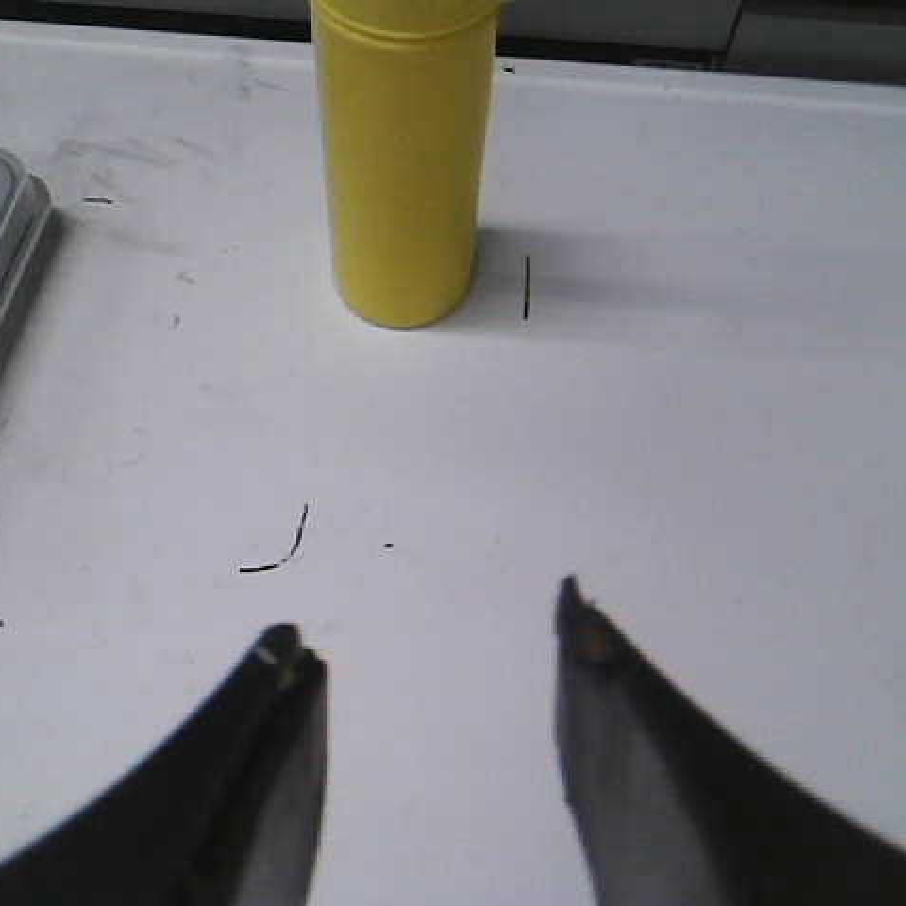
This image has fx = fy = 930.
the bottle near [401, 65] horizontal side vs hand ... left
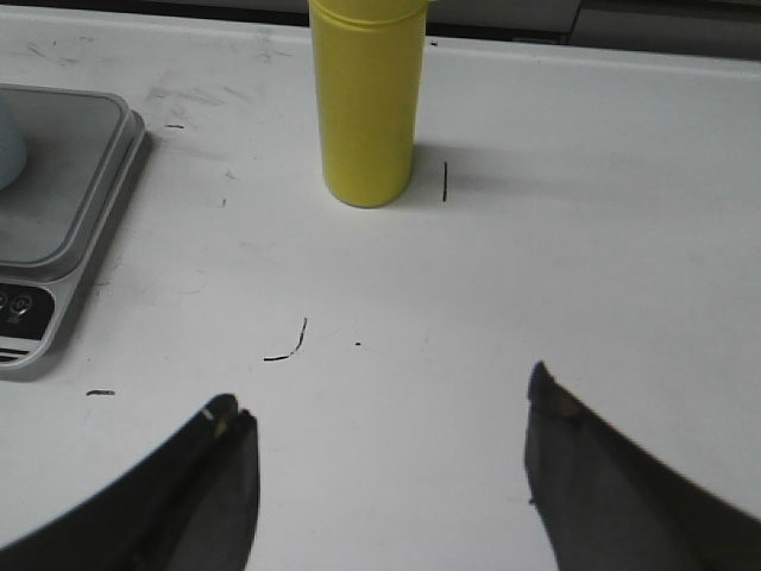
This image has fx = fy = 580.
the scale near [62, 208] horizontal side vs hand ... left
